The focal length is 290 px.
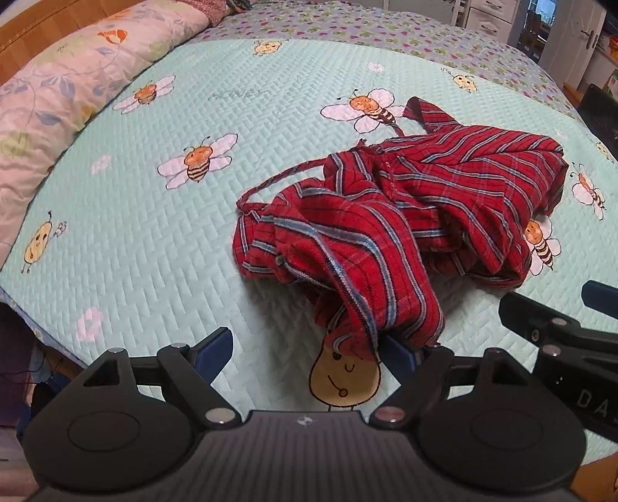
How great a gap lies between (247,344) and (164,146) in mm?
393

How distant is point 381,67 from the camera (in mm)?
587

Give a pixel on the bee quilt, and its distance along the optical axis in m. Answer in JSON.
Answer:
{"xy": [153, 247], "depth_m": 0.354}

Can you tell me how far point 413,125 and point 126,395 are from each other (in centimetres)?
55.6

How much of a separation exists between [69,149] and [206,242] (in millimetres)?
529

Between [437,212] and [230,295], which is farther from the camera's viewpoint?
[230,295]

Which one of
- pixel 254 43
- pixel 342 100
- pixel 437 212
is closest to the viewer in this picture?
pixel 437 212

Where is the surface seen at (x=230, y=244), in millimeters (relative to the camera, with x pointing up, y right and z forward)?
(25, -92, 354)

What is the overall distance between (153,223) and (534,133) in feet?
2.756

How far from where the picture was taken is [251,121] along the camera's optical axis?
47.3 centimetres

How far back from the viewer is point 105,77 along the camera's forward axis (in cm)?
50.0

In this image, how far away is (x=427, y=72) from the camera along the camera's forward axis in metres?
0.592

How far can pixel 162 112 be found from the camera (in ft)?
1.691

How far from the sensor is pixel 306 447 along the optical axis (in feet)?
0.167

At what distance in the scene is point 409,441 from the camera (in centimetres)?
5.1

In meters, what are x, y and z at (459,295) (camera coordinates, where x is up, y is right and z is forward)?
(-0.038, 0.190, 0.317)

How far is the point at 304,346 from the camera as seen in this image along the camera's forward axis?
0.961 feet

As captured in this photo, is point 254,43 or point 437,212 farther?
point 254,43
